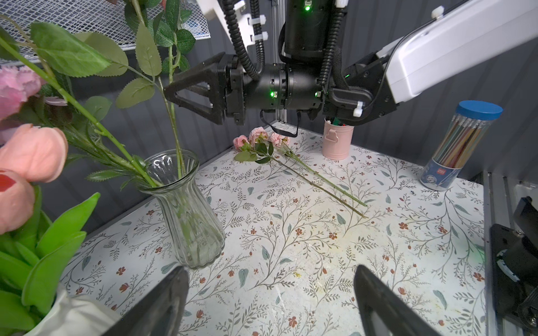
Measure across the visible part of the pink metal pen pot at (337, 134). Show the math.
True span ≈ 8.6 cm
Edge pixels: (323, 138), (350, 143)
Span in pixels = sqrt((350 - 323)^2 + (143 - 138)^2) = 27 px
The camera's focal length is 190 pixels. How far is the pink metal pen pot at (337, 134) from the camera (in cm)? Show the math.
Distance from the camera = focal length * true span / span in pixels = 190 * 8.6 / 27 = 60.5 cm
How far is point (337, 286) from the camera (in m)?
0.34
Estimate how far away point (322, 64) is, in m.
0.22
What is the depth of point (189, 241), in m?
0.33
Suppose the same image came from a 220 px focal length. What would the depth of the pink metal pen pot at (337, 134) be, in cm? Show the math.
Distance from the camera = focal length * true span / span in pixels = 220 * 8.6 / 27 = 70.1 cm
